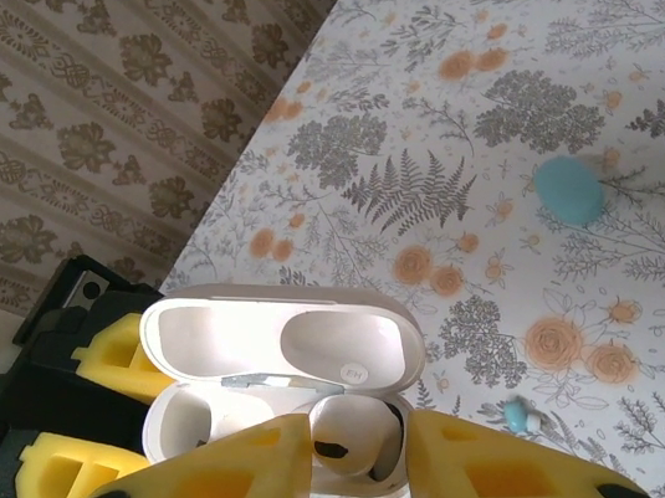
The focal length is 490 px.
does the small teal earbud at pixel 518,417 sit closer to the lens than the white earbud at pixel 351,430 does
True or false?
false

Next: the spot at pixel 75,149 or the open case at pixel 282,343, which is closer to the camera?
Looks like the open case at pixel 282,343.

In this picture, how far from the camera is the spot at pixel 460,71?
Its depth is about 527mm.

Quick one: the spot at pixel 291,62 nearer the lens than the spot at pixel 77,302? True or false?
false

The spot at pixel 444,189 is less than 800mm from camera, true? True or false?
true

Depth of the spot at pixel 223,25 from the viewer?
The camera is 709mm from the spot at pixel 223,25.

